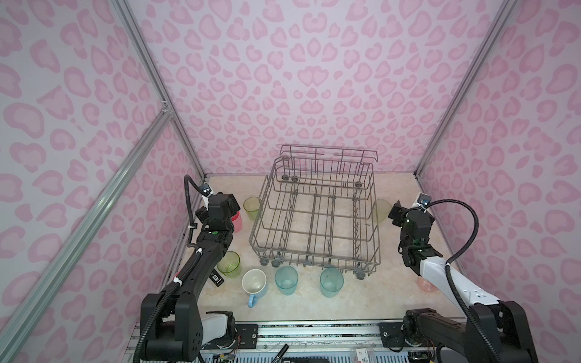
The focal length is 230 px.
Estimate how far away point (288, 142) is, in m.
1.120
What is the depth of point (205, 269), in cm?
61.2
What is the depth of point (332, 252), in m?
0.907
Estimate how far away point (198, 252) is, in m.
0.533
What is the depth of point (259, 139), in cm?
110.2
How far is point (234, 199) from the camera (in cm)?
79.4
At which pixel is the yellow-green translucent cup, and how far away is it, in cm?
(252, 211), 98.0 cm
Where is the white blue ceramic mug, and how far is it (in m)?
(252, 279), 0.781 m
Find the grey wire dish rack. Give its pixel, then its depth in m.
(315, 205), 1.052 m
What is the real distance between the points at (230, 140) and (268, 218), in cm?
42.8
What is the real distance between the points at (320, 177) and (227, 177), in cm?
50.0
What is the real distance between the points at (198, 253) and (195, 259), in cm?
2.1
